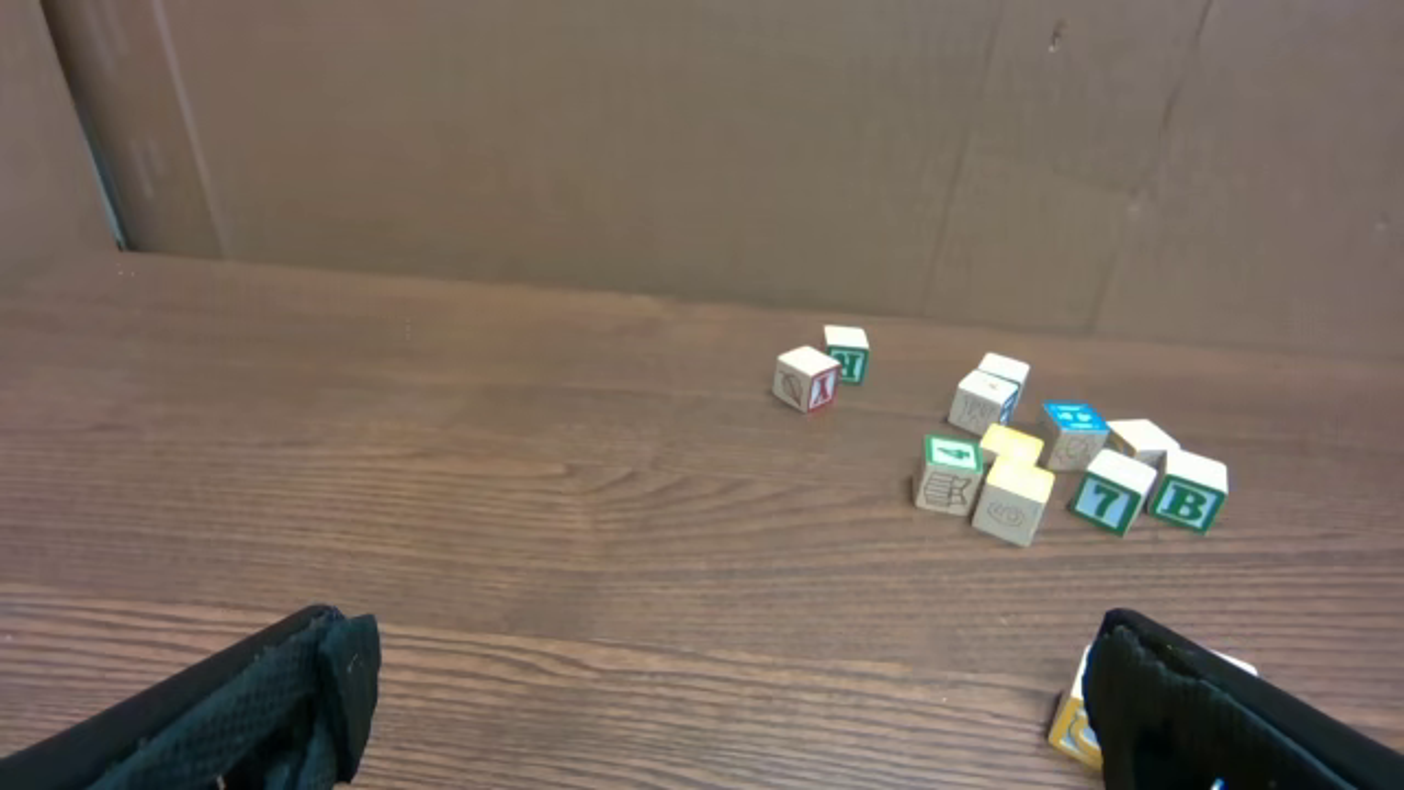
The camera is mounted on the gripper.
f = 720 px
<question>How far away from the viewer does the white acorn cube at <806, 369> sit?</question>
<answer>Approx. 46.0 cm</answer>
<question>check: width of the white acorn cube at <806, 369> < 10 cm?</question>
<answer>Yes</answer>
